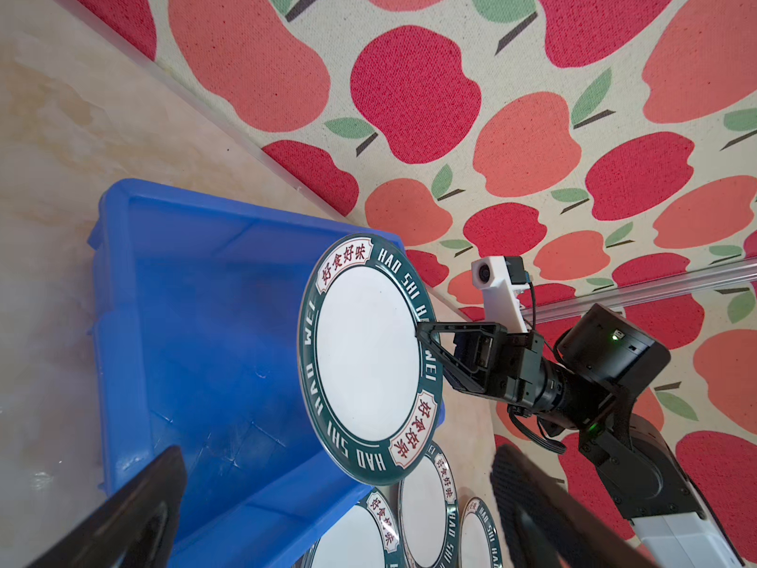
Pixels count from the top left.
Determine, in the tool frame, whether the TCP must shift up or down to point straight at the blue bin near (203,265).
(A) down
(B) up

A

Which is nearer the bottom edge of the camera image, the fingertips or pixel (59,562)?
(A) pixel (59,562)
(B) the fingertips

A

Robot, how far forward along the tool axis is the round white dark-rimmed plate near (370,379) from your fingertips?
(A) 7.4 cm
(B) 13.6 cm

B

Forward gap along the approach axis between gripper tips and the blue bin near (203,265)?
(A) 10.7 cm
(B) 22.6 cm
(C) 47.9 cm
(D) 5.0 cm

B

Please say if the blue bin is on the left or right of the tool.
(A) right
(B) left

B

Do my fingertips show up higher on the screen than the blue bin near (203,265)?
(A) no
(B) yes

A

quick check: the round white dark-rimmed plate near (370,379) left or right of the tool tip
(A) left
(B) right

B

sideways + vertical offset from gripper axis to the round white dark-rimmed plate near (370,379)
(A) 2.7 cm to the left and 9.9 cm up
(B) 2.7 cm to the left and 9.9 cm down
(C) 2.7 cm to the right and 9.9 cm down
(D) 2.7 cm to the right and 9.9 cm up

C

